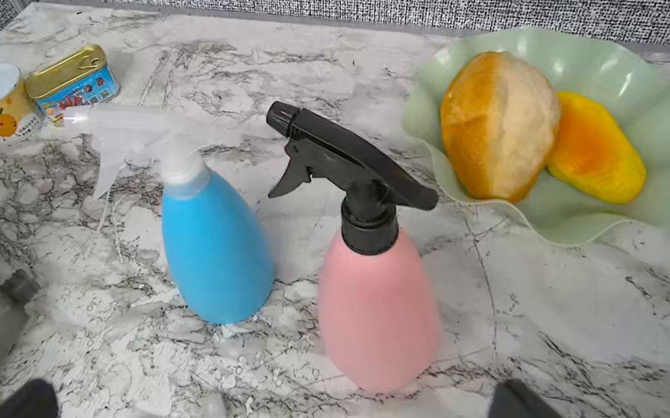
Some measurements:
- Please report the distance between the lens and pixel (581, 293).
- About 15.3 inches
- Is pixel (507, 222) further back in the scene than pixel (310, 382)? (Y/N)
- Y
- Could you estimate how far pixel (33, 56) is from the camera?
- About 24.3 inches
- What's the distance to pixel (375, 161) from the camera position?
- About 9.1 inches
